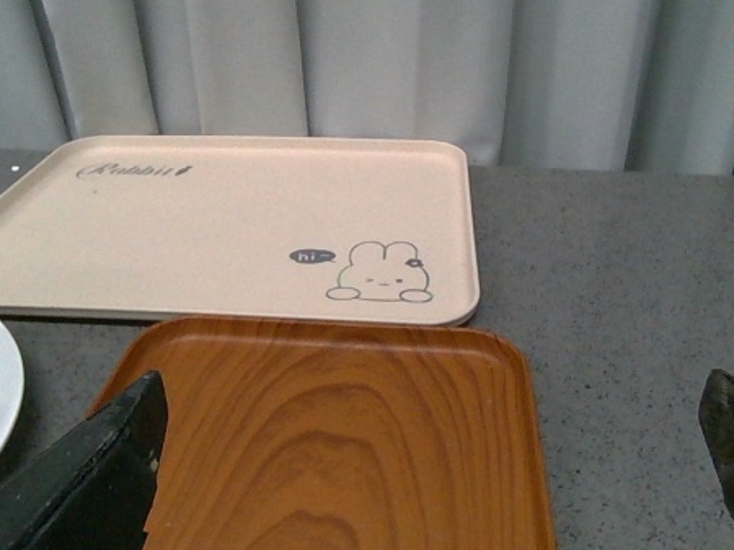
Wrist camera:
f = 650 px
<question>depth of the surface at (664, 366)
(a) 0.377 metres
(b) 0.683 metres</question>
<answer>a</answer>
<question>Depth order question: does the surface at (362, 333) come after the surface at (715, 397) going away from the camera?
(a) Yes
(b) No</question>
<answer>a</answer>
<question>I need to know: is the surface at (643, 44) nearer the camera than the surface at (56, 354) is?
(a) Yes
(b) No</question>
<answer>b</answer>
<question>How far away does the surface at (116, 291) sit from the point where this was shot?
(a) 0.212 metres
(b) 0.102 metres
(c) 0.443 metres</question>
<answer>c</answer>
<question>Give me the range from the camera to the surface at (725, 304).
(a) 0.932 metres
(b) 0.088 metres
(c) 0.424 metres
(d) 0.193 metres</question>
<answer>c</answer>
